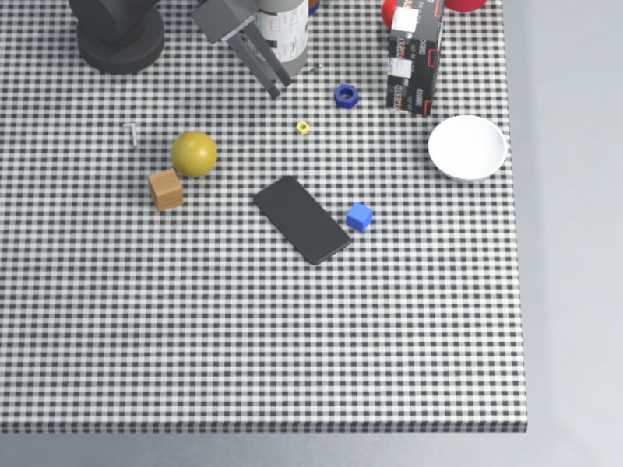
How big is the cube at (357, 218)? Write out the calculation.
True size ≈ 3.5 cm
Endpoints: (353, 228), (364, 206)
Size in the image = √((364 − 353)² + (228 − 206)²) = 25 px
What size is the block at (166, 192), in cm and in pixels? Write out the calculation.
True size ≈ 5.2 cm
Endpoints: (159, 172), (171, 207)
Size in the image = √((171 − 159)² + (207 − 172)²) = 37 px
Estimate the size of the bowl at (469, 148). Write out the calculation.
True size ≈ 11.1 cm
Endpoints: (429, 148), (506, 148)
Size in the image = 506 − 429 = 77 px
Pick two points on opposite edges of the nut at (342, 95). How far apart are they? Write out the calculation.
True size ≈ 3.5 cm
Endpoints: (333, 94), (357, 98)
Size in the image = √((357 − 333)² + (98 − 94)²) = 24 px
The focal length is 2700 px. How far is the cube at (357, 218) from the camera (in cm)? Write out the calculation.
Distance from the camera = focal length × true size ÷ size in the image = 2700 × 3.5 ÷ 25 = 378.0 cm
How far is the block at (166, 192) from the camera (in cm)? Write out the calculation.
Distance from the camera = focal length × true size ÷ size in the image = 2700 × 5.2 ÷ 37 = 379.5 cm
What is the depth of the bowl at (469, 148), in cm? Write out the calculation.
Distance from the camera = focal length × true size ÷ size in the image = 2700 × 11.1 ÷ 77 = 389.2 cm
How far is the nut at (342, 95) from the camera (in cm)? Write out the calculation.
Distance from the camera = focal length × true size ÷ size in the image = 2700 × 3.5 ÷ 24 = 393.8 cm
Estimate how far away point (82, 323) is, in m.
3.736
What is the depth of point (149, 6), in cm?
391.8
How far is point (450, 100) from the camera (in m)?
3.960
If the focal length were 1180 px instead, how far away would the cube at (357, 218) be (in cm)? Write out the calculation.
Distance from the camera = focal length × true size ÷ size in the image = 1180 × 3.5 ÷ 25 = 165.2 cm
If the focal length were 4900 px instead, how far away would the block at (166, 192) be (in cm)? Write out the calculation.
Distance from the camera = focal length × true size ÷ size in the image = 4900 × 5.2 ÷ 37 = 688.6 cm
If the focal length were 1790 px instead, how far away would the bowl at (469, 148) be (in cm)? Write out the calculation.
Distance from the camera = focal length × true size ÷ size in the image = 1790 × 11.1 ÷ 77 = 258.0 cm
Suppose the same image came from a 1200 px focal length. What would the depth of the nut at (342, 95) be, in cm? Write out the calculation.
Distance from the camera = focal length × true size ÷ size in the image = 1200 × 3.5 ÷ 24 = 175.0 cm
